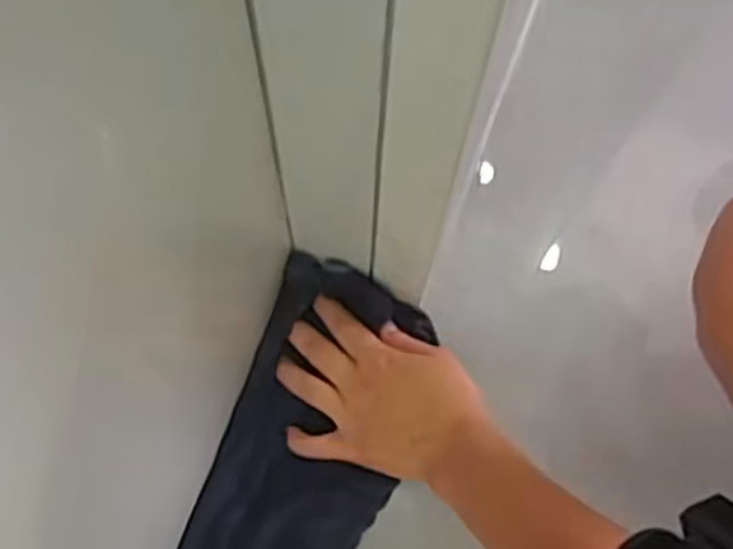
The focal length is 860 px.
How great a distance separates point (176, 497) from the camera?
611 millimetres

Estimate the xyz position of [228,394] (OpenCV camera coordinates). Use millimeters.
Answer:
(-101, 88, 625)

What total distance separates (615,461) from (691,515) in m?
0.17

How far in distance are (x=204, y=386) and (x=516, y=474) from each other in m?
0.24

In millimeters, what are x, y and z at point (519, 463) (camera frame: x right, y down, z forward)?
(89, 109, 502)

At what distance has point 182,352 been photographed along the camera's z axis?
62.6cm

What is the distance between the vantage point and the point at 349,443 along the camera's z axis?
598 millimetres

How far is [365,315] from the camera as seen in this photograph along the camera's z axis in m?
0.64

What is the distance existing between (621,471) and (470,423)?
0.16 m

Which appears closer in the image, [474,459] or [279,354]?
[474,459]

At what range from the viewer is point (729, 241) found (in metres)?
0.46

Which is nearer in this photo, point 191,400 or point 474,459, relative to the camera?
point 474,459

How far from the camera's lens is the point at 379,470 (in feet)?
1.95

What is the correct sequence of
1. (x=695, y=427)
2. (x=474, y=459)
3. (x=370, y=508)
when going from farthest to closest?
(x=695, y=427)
(x=370, y=508)
(x=474, y=459)

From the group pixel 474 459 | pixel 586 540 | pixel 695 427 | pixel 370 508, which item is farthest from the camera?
pixel 695 427

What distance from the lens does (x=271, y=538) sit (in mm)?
580

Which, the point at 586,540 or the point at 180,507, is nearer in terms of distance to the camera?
the point at 586,540

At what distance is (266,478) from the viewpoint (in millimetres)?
606

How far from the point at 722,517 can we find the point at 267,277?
1.094ft

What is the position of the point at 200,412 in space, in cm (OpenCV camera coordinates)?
(-12.2, 10.0, 62.2)

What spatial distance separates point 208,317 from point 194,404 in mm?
64

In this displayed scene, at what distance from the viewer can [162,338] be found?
62.5 centimetres

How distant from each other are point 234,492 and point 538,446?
0.22 metres
